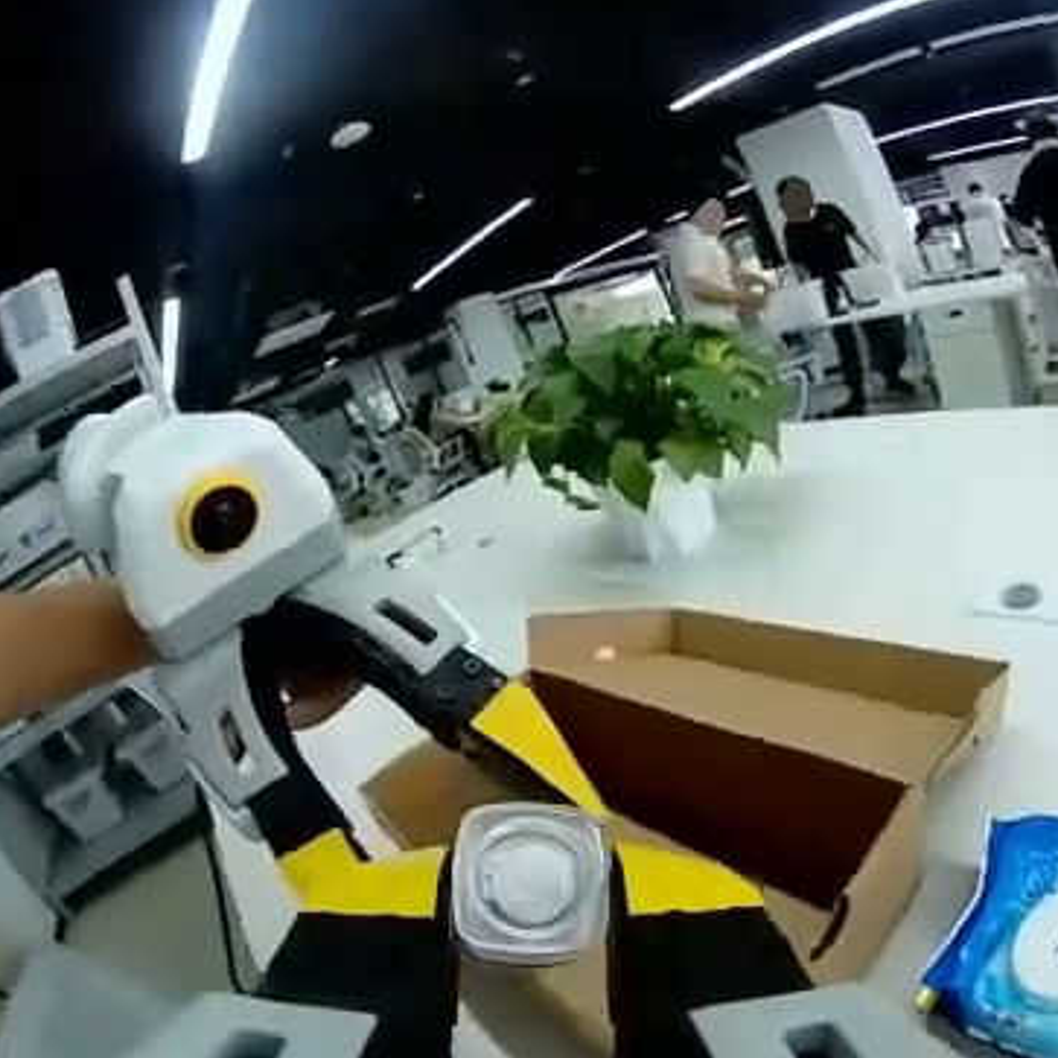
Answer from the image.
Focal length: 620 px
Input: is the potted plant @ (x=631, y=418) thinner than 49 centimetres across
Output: Yes.
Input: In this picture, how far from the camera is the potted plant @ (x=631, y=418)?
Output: 0.666 metres.
